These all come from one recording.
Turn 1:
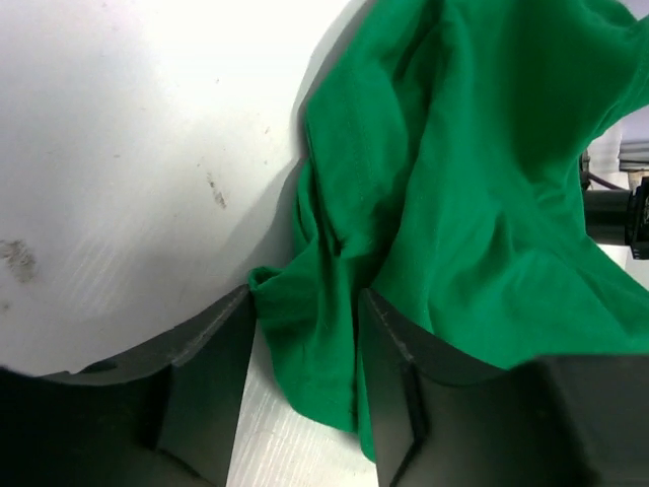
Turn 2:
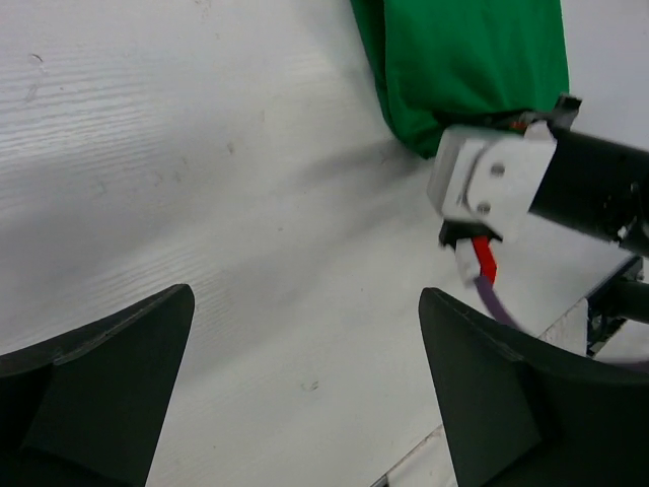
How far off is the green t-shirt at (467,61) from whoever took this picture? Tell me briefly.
31.7 cm or so.

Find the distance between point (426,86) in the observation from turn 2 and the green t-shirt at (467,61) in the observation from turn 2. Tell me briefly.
Roughly 4.6 cm.

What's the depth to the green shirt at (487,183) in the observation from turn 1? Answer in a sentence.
It's 19.1 cm away.

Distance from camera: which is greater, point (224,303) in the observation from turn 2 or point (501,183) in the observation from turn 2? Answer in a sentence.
I'd go with point (224,303) in the observation from turn 2.

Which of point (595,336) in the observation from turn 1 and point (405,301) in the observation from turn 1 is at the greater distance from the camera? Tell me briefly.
Looks like point (595,336) in the observation from turn 1.

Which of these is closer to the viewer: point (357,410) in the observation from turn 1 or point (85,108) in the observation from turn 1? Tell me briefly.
Closer: point (85,108) in the observation from turn 1

